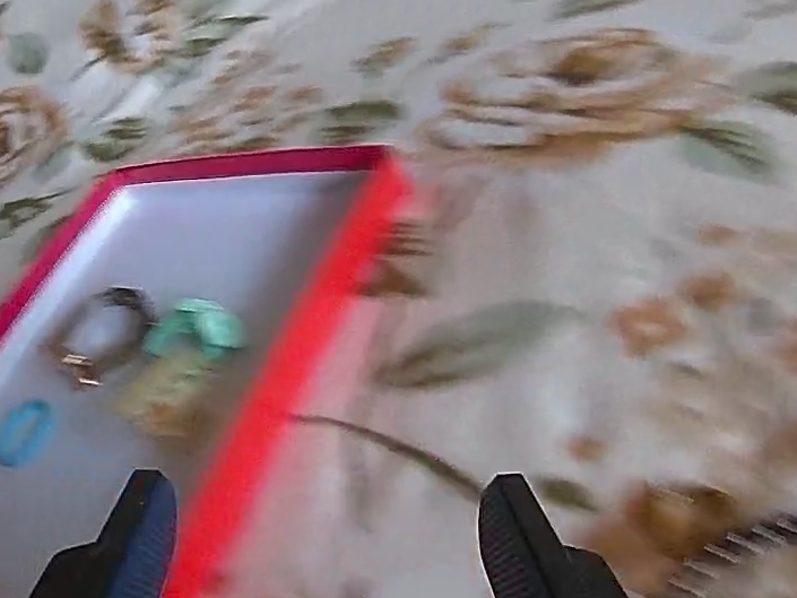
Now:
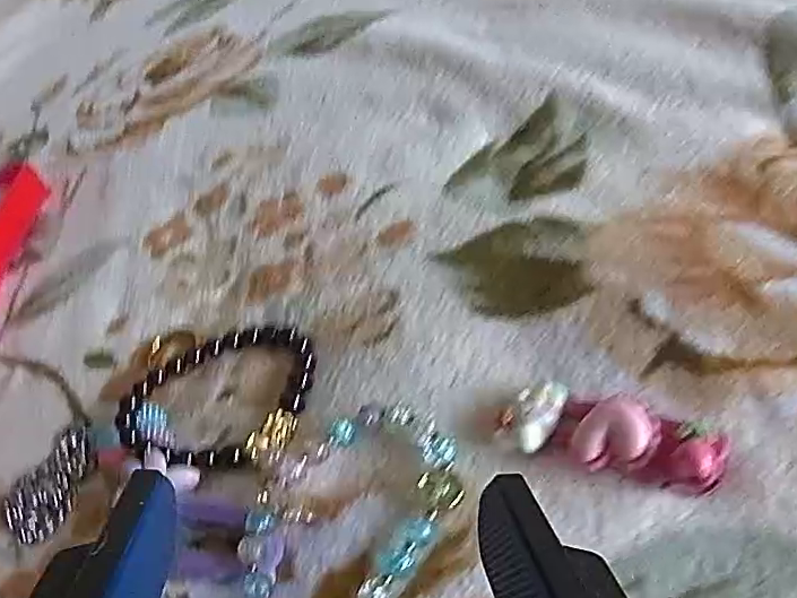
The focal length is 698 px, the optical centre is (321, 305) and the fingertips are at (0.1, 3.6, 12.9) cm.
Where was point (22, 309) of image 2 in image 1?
[402, 366]
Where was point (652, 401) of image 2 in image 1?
out of view
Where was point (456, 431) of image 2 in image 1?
out of view
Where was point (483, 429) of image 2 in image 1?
out of view
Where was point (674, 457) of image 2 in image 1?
out of view
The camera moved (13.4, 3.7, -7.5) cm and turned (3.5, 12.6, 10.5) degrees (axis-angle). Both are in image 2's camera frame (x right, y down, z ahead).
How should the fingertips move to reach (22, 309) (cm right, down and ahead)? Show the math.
In image 1: (402, 366)
Lens distortion: too large to triangulate
Depth ≈ 34.1 cm
Right of the camera ≈ -15.6 cm
Down from the camera ≈ 0.2 cm
From the fingertips = (right, down, depth) − fingertips = (-15.6, 0.2, 34.1) − (0.1, 3.6, 12.9) = (-15.7, -3.4, 21.2) cm
Between the fingers? no
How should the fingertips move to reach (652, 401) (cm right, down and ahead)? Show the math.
In image 1: out of view, so can't triangulate
Depth ≈ 16.1 cm
Right of the camera ≈ 8.4 cm
Down from the camera ≈ 2.4 cm
From the fingertips = (right, down, depth) − fingertips = (8.4, 2.4, 16.1) − (0.1, 3.6, 12.9) = (8.3, -1.2, 3.2) cm
Between the fingers? no
